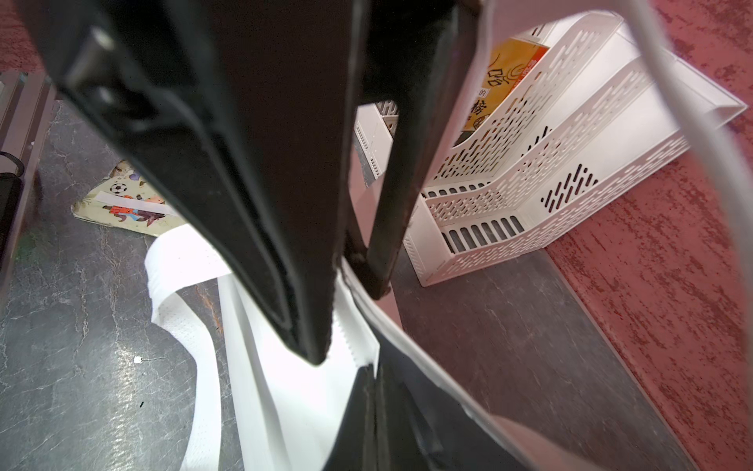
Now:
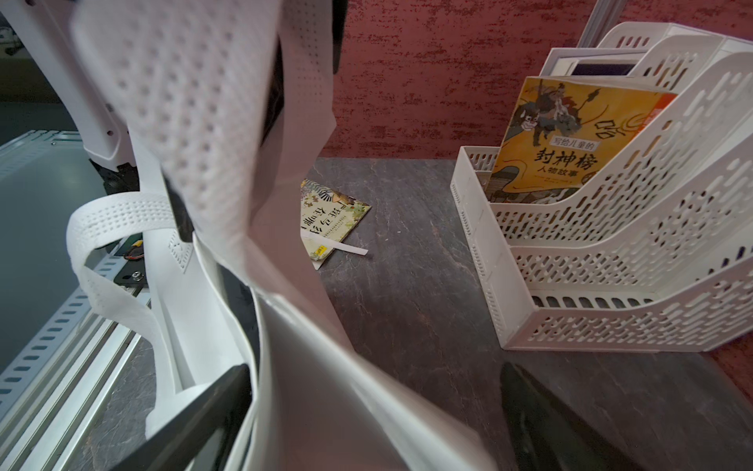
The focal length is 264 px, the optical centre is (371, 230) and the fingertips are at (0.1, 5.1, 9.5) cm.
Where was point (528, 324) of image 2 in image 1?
[444, 267]
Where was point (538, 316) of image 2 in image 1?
[452, 261]
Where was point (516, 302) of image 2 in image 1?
[433, 249]
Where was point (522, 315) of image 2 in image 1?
[440, 261]
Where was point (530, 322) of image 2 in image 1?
[447, 265]
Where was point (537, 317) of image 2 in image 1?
[452, 261]
